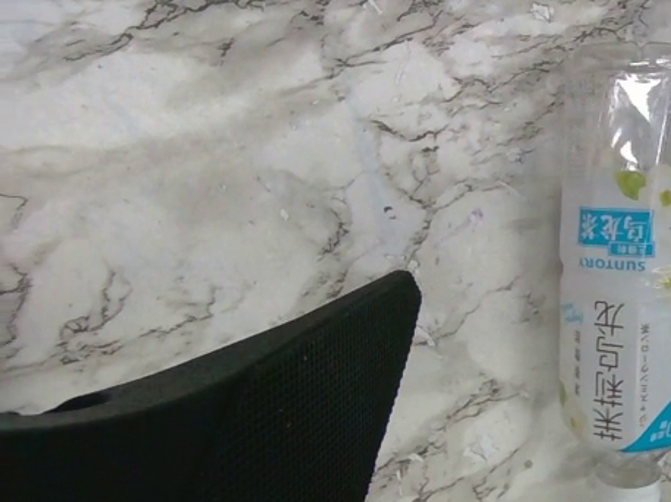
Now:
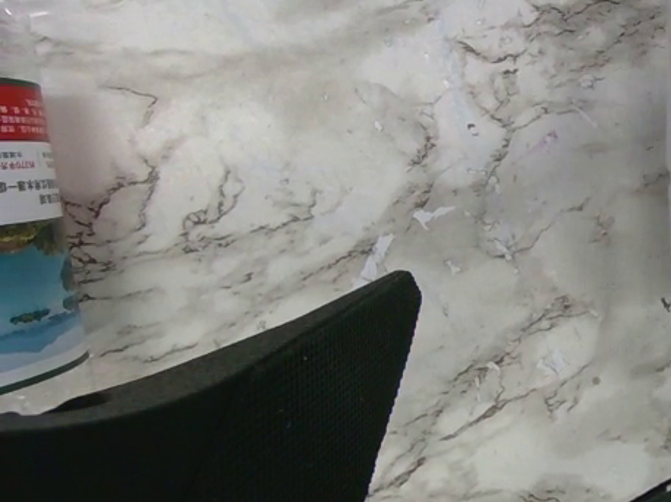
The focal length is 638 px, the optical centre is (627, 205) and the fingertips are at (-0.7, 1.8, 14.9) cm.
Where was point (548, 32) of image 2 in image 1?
[472, 106]
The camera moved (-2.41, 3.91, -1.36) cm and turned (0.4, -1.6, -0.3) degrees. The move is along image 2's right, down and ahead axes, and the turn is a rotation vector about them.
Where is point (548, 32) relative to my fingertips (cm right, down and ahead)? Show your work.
Match in image 1: (472, 106)
Lens distortion: small
With the camera's turn undone = (472, 106) rotated by (-0.4, 1.6, 0.3) degrees = (491, 110)
Shift in y = 110 - 32 = 78 px
Pixels from centre = 110 - 205 = -95 px
Depth = (focal length * move down - pixels from centre * move ahead) / shift = (638 * 3.91 - (-95) * (-1.36)) / 78 = (2494.58 - 129.2) / 78 = 2365.38 / 78 = 30.3 cm
Right of the camera = (x - centre x) * depth / focal length = (548 - 627) * 30.3 / 638 = -3.8 cm
Down from the camera = (y - centre y) * depth / focal length = (32 - 205) * 30.3 / 638 = -8.2 cm
From the fingertips = (right, down, depth) - fingertips = (-3.8, -8.2, 30.3) - (-0.7, 1.8, 14.9) = (-3.1, -10.0, 15.4) cm
Between the fingers? no
